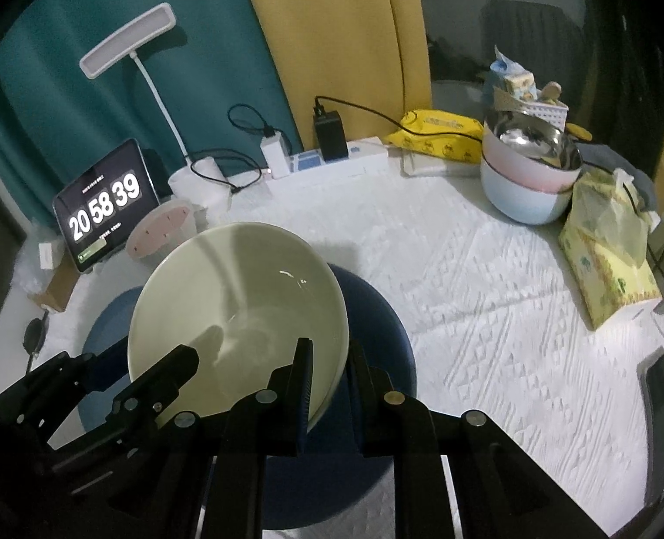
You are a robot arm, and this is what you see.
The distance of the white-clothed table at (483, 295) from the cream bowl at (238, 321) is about 20.9 centimetres.
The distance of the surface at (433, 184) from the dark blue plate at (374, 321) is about 26.5 centimetres.
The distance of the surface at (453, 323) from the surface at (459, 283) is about 4.3 centimetres.
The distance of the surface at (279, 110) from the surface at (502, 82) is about 35.6 centimetres.
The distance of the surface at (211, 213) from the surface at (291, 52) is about 27.3 centimetres.
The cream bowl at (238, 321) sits 17.3 centimetres from the camera.
